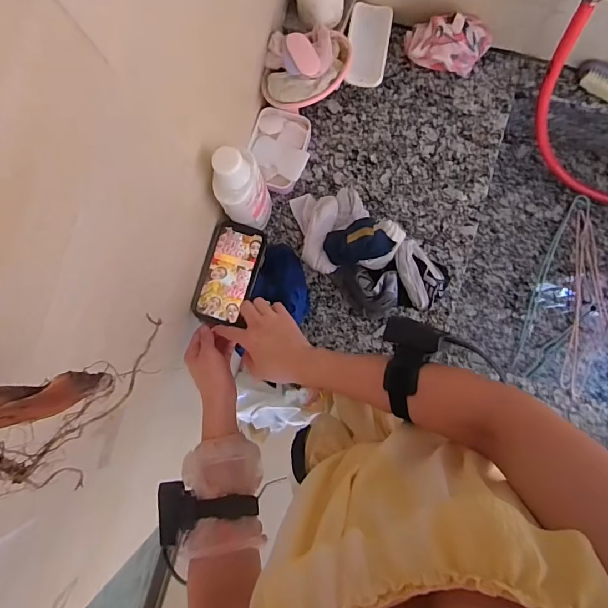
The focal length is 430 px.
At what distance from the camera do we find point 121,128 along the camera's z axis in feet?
1.204

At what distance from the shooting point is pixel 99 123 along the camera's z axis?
1.091 feet

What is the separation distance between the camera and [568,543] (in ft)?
0.842

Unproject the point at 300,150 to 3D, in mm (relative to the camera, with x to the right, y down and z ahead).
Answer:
(-6, -252, 701)

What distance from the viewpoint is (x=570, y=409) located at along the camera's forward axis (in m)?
0.678

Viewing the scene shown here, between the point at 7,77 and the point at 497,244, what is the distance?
2.758ft

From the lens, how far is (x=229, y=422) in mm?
562

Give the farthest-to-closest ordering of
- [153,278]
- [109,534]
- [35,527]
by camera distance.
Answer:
[109,534]
[153,278]
[35,527]

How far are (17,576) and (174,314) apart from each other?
324 mm

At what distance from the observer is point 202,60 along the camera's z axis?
1.573ft

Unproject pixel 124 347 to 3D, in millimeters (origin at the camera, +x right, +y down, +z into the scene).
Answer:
(-203, 49, 485)

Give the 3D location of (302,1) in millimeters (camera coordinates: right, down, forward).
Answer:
(-3, -458, 650)

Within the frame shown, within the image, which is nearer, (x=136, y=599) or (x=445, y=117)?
(x=445, y=117)

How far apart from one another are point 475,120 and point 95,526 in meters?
0.829

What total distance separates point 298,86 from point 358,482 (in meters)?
0.564

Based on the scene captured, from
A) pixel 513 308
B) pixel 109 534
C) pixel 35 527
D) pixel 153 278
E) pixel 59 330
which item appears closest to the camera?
pixel 59 330

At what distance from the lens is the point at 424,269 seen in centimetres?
64.8

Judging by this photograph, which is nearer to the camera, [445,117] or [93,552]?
[93,552]

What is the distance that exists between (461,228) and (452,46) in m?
0.283

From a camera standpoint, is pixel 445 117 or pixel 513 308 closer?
pixel 445 117

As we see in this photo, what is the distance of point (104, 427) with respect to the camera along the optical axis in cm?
48.8

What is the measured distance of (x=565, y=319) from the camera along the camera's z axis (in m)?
0.849

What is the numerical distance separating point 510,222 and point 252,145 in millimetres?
537
